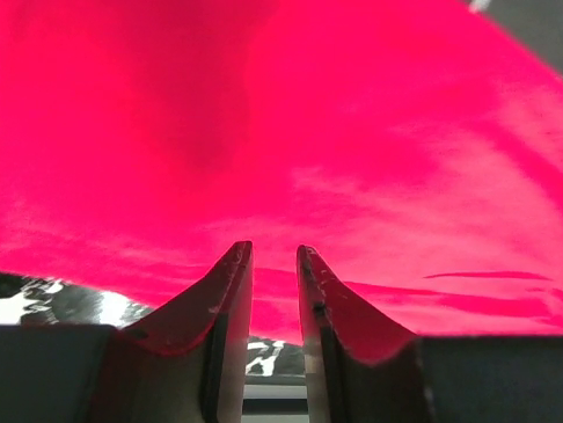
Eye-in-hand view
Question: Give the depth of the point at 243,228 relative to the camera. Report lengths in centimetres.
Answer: 18.1 cm

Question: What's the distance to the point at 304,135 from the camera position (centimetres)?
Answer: 15.8 cm

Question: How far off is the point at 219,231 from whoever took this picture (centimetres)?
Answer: 17.9 cm

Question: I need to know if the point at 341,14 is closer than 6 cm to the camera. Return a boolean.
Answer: False

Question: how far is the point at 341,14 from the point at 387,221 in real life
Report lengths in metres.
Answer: 0.093 m

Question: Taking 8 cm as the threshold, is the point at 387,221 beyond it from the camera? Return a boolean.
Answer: True

